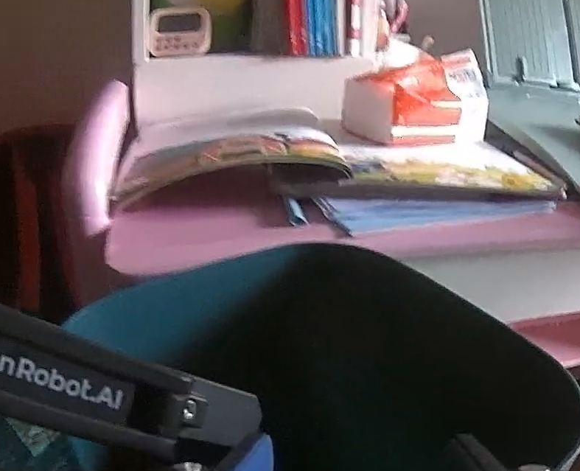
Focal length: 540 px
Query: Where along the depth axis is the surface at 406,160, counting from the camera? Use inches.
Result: 19.3
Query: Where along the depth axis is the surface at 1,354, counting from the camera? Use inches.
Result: 4.2
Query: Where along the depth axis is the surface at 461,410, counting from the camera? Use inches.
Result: 12.3
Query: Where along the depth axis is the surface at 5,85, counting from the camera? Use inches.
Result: 31.3
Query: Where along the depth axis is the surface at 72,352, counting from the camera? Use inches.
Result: 4.6
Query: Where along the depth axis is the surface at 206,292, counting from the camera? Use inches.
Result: 13.2
